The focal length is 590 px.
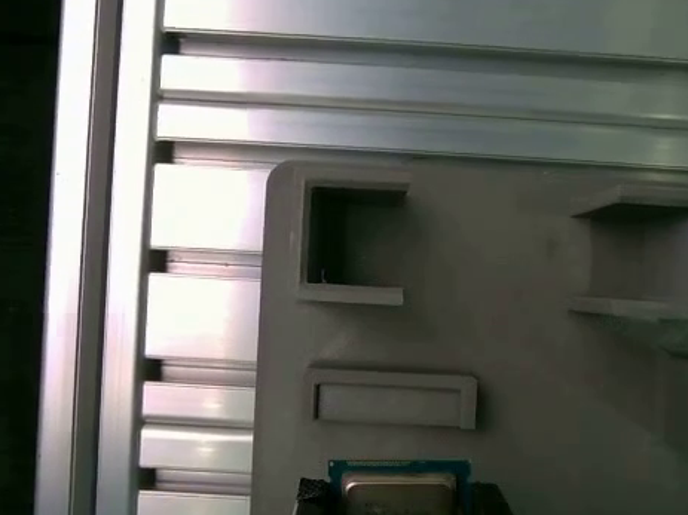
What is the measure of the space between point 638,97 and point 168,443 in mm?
214

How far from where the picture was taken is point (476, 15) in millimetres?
215

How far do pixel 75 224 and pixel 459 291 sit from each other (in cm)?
14.1

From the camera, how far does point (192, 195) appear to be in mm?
217

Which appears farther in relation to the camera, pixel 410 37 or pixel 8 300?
pixel 8 300

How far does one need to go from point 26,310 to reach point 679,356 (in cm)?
113.4

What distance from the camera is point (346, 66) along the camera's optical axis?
21.8 centimetres

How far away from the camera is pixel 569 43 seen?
8.43 inches

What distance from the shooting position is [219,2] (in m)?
0.219

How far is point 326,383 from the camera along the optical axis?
19.8 cm

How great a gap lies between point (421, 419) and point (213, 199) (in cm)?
10.7

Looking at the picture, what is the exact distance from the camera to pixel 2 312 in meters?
1.090

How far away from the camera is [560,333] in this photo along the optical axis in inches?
8.07

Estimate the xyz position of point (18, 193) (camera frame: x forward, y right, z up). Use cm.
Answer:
(109.9, -59.8, 11.7)

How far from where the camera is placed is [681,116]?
8.39 inches

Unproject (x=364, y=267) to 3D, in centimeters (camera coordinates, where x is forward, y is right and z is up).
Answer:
(20.8, 0.7, -0.4)

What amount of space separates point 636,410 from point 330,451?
11.0 cm

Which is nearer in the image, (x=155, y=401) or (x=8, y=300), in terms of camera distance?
(x=155, y=401)

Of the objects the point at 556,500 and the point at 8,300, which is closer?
the point at 556,500

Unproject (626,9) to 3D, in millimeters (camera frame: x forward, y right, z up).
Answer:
(214, 103, 91)

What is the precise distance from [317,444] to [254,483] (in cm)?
2.6
